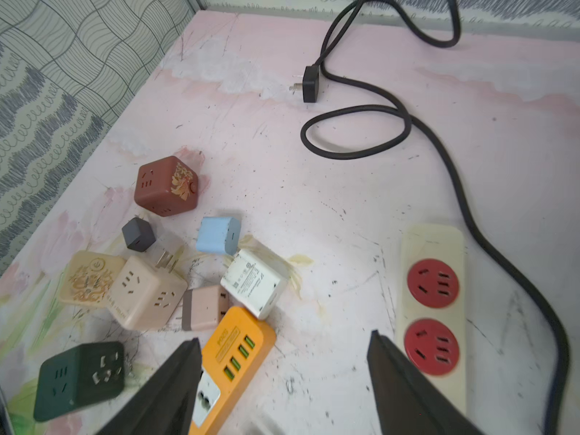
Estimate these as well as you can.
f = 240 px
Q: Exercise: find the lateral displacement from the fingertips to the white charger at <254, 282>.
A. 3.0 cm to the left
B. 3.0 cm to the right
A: A
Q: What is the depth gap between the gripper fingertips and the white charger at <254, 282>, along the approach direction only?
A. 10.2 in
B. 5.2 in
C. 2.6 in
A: B
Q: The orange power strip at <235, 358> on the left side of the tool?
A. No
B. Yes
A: B
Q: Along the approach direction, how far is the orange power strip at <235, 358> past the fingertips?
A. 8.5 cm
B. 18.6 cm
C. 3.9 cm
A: A
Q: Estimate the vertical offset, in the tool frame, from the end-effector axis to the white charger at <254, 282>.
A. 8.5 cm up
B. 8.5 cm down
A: B
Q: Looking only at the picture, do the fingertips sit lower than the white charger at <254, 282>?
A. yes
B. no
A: A
